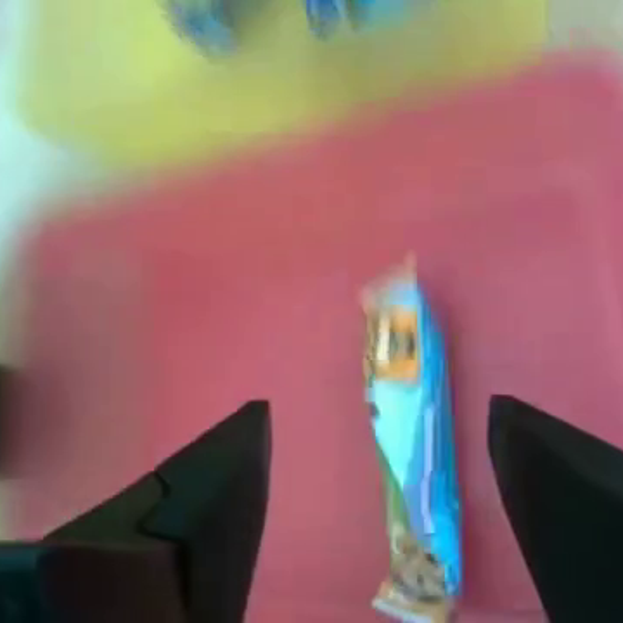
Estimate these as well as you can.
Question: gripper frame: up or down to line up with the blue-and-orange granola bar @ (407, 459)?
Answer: Down.

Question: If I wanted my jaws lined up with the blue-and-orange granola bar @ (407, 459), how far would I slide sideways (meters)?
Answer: Right 0.018m.

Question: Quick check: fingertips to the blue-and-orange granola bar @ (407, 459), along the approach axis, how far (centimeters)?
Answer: ~6.7cm.

